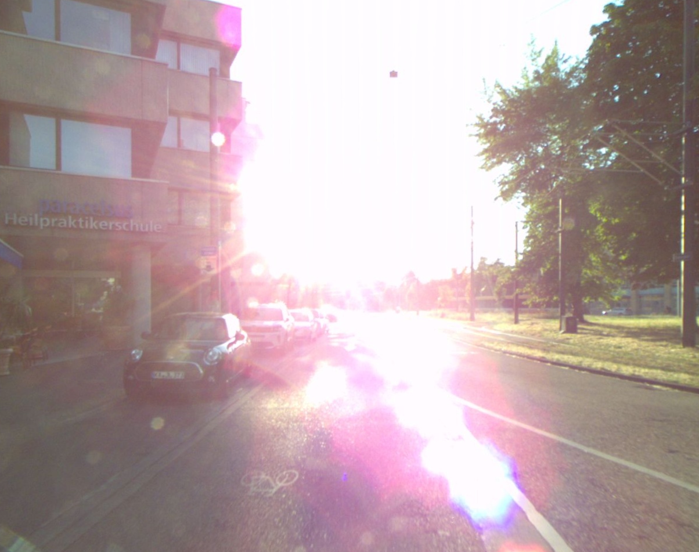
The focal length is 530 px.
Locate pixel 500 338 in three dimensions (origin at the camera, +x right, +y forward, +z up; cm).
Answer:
(740, 2521, -305)

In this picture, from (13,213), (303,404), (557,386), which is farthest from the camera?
(13,213)

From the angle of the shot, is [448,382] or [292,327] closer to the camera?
[448,382]

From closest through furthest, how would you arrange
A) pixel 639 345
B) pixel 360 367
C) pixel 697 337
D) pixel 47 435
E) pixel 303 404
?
pixel 47 435
pixel 303 404
pixel 360 367
pixel 639 345
pixel 697 337

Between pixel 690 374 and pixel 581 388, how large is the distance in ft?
11.8

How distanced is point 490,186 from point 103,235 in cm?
2505

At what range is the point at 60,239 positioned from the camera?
53.3 ft

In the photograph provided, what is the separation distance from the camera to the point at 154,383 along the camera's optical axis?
27.6ft

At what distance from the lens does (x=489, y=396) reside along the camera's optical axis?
950 cm

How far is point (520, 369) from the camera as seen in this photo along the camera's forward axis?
1355 centimetres

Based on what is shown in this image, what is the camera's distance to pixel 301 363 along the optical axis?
15.5 meters

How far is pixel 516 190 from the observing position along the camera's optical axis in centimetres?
3046

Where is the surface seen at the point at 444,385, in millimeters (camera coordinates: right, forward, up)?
(2005, 10764, -2279)

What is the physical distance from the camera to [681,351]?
1599 centimetres

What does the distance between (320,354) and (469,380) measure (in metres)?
7.73

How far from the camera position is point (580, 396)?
30.9 feet

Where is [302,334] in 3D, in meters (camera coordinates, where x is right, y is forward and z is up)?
(-1.88, 21.79, -2.44)

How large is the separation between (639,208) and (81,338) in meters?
25.0

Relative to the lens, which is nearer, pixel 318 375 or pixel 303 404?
pixel 303 404

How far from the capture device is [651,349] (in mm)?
17204

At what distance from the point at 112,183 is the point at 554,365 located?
14230 millimetres

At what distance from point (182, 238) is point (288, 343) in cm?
1210

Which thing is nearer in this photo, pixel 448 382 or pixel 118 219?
pixel 448 382
